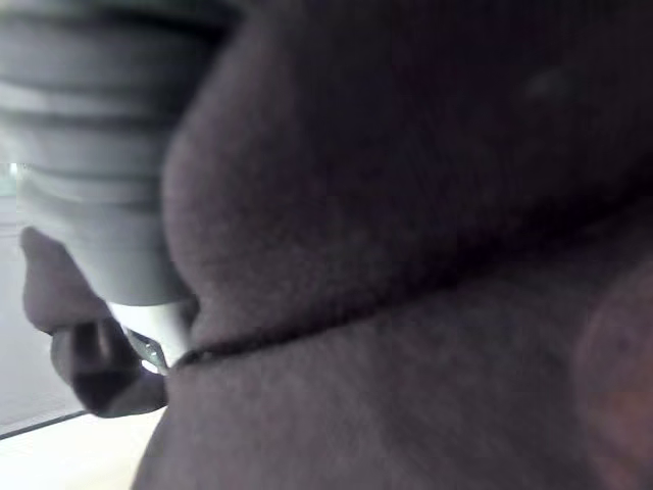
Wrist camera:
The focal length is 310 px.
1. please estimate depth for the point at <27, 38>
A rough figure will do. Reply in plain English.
The photo places the point at <27, 38> at a depth of 63 millimetres.
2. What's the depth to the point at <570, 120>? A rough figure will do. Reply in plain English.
Measured from the camera, the point at <570, 120> is 58 millimetres away.
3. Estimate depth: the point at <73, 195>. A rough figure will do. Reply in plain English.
The camera sees the point at <73, 195> at a depth of 79 millimetres.
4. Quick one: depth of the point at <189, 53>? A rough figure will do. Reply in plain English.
The depth of the point at <189, 53> is 52 millimetres.
